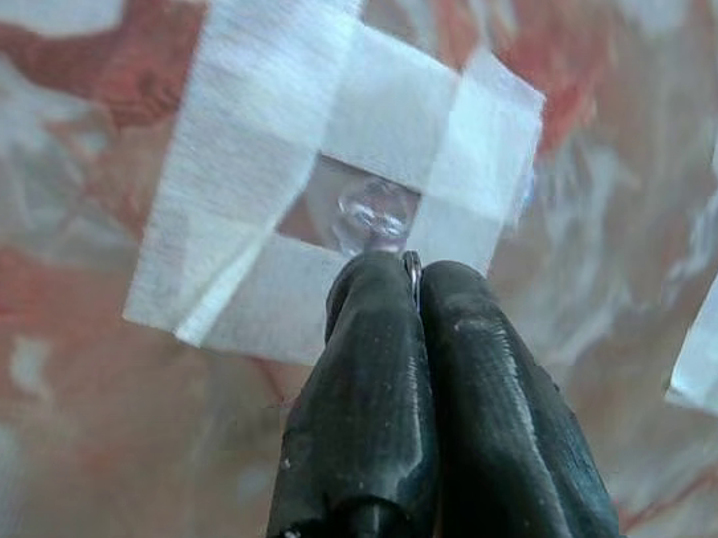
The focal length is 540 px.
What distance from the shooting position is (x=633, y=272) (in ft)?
0.671

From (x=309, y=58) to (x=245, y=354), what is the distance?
0.078 metres

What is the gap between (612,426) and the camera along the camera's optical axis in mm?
224

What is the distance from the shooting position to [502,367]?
6.3cm

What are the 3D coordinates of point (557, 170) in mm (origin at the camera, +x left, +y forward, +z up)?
(-65, 173, 33)

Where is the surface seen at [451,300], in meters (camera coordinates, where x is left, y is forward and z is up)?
(-0.013, 0.076, -0.004)

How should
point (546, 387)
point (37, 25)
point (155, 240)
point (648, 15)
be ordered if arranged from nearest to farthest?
point (546, 387)
point (37, 25)
point (155, 240)
point (648, 15)

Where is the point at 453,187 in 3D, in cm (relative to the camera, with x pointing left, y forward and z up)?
(-2.8, 15.7, 2.4)

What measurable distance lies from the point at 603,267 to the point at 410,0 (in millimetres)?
120

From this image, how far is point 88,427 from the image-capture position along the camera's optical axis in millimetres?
130

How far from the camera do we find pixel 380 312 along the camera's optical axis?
0.070 meters

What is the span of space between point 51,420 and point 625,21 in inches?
7.99

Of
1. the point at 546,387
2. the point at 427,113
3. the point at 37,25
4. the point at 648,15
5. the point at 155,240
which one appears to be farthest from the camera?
the point at 648,15

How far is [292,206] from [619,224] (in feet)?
0.416

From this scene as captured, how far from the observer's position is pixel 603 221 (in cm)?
19.0

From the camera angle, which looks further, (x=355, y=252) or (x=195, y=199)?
(x=355, y=252)

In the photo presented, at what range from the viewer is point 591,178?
0.182 metres

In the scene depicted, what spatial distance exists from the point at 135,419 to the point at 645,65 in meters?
0.194

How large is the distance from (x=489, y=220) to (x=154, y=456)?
0.117m

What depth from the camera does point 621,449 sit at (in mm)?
229

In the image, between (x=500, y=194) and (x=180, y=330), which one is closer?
(x=180, y=330)

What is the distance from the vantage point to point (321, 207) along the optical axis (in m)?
0.140

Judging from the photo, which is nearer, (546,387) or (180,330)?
(546,387)
